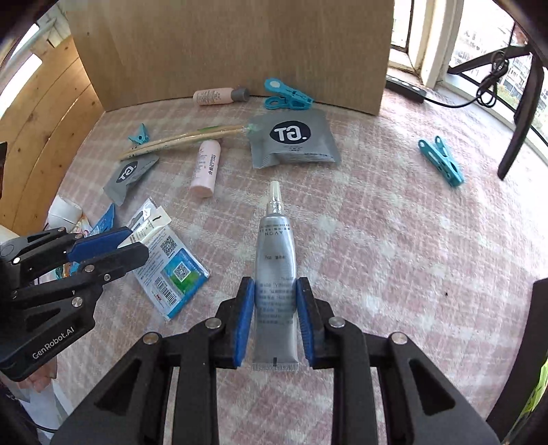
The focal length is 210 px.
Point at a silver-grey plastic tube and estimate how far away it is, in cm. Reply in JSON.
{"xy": [275, 270], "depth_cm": 11.9}
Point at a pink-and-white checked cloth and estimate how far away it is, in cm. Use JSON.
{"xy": [393, 239], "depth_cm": 13.5}
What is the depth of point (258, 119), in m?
0.187
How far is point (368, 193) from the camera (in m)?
0.150
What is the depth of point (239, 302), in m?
0.093
